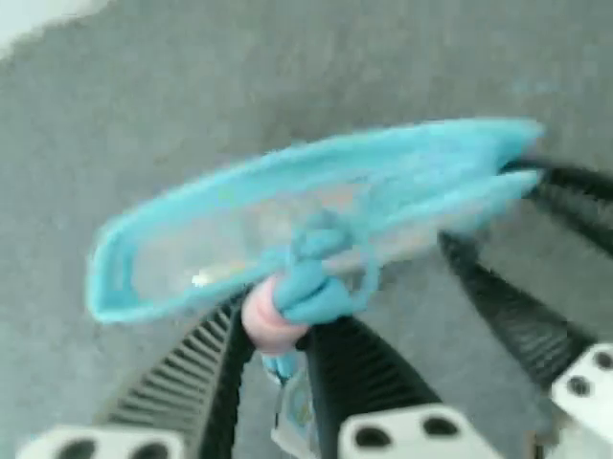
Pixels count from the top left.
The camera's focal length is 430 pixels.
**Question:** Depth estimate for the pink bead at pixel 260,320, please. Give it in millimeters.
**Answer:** I'd estimate 105 millimeters.

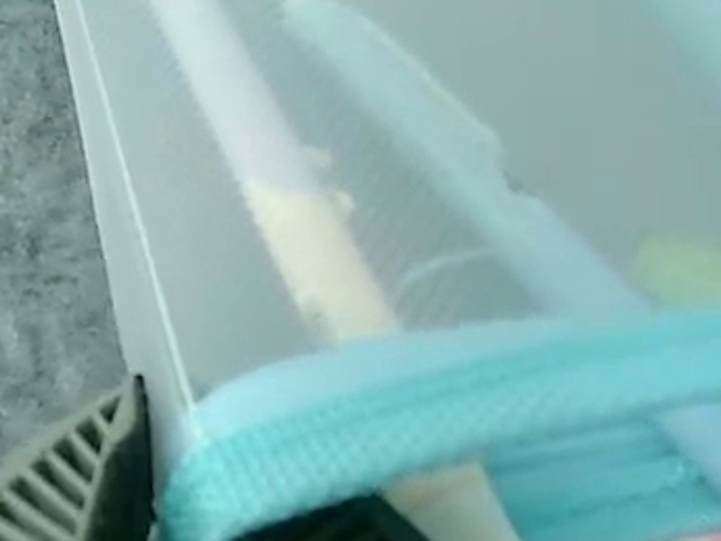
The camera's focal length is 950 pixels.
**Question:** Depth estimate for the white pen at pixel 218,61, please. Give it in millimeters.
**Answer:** I'd estimate 172 millimeters.

